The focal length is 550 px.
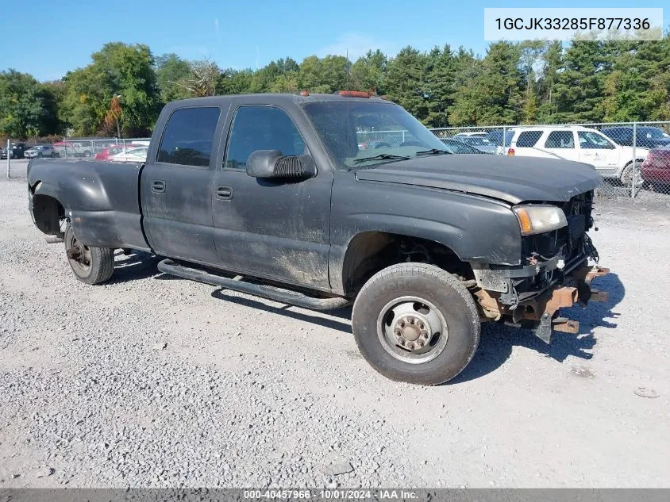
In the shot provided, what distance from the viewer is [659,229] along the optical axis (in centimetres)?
910

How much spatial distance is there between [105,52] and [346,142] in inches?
3220

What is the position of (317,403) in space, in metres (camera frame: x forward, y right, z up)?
(3.75, -0.12, -1.03)

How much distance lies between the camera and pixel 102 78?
236 feet

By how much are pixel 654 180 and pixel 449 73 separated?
1804 inches

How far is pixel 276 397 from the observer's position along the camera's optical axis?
382 cm

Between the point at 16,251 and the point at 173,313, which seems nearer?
the point at 173,313

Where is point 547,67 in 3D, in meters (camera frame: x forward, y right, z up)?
(53.80, 20.64, 17.83)

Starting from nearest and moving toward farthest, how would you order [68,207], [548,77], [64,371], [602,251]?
[64,371], [68,207], [602,251], [548,77]

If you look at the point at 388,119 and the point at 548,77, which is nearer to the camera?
the point at 388,119

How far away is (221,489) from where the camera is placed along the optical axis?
289 centimetres

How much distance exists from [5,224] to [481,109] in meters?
44.3

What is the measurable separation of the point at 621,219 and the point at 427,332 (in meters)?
8.03

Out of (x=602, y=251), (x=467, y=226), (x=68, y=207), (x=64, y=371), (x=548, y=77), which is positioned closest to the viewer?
(x=467, y=226)

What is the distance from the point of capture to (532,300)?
12.1 ft

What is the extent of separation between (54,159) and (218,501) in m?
5.20

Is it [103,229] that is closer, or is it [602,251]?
[103,229]

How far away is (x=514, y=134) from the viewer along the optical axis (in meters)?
15.7

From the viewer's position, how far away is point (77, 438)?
132 inches

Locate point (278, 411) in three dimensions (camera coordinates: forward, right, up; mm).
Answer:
(3642, -374, -1061)

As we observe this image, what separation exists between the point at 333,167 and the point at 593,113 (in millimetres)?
47277

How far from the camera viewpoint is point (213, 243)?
4917mm

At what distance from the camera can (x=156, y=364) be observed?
438 centimetres
